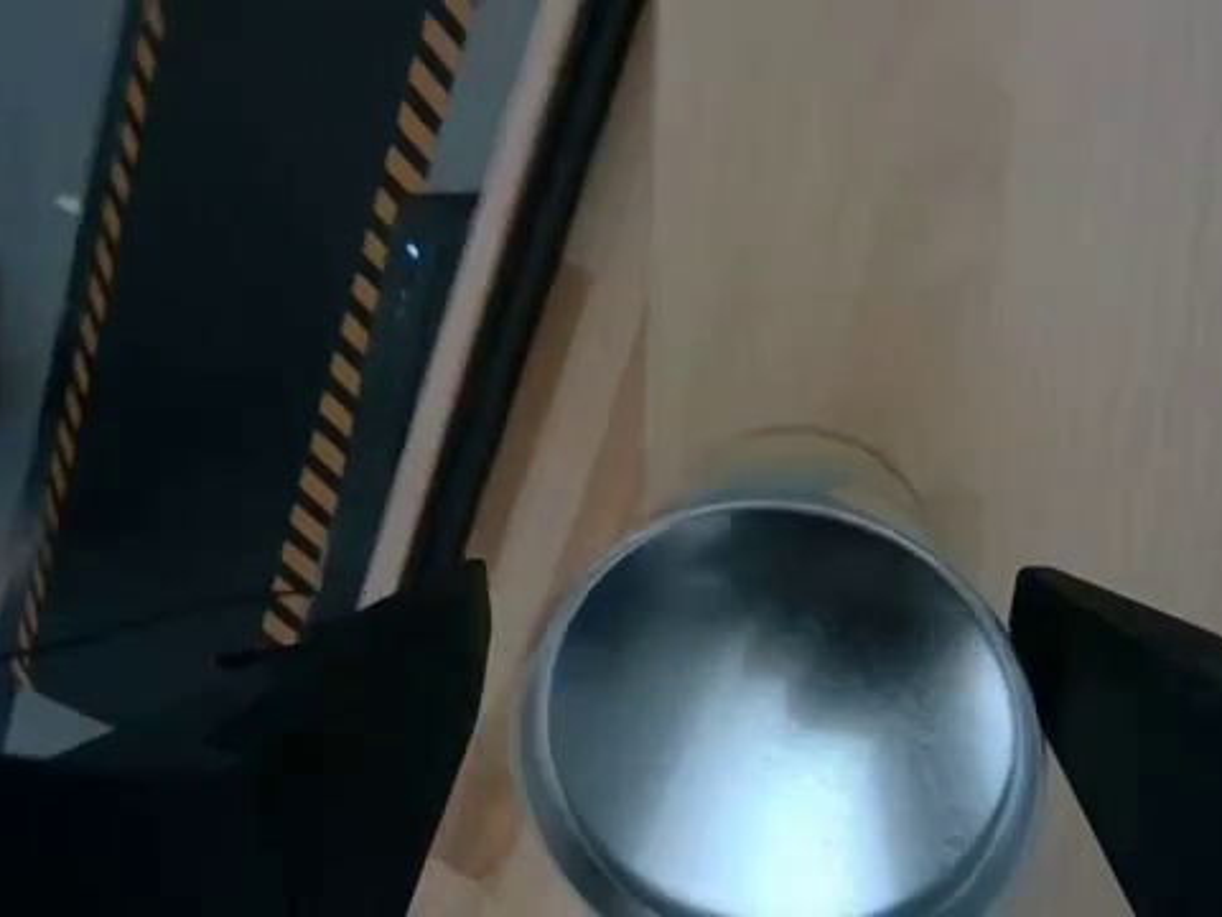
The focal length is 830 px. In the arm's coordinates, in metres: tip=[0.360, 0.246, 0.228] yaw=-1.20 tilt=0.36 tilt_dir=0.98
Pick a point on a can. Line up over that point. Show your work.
Can: at (772, 686)
Where the gripper would land: (771, 610)
Offset right in the image ≈ 0.001 m
Offset up in the image ≈ -0.009 m
Image right, in the arm's axes = (cos(yaw), sin(yaw)) = (cos(-1.20), sin(-1.20)) = (0.362, -0.932)
Image up, in the arm's axes = (-sin(yaw), cos(yaw)) = (0.932, 0.362)
Move = offset right × image right + offset up × image up = 0.001 × (0.362, -0.932) + (-0.009) × (0.932, 0.362) = (-0.008, -0.004) m
Goal = tip + move = (0.360, 0.246) + (-0.008, -0.004) = (0.352, 0.242) m
Length of the move = √((-0.008)² + (-0.004)²) = 0.009 m
Lined up to begin with (within 0.02 m)? 0.009 < 0.02, so yes
